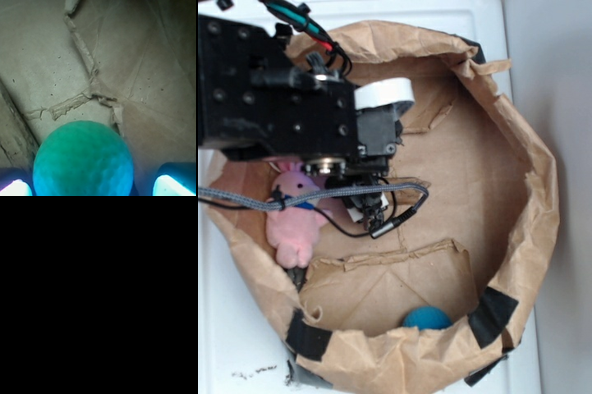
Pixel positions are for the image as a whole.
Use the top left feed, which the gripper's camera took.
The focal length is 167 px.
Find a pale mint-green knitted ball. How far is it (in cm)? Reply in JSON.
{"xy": [81, 173], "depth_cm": 5.3}
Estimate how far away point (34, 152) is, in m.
0.075
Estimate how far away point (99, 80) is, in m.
0.085
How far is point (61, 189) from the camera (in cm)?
5.4
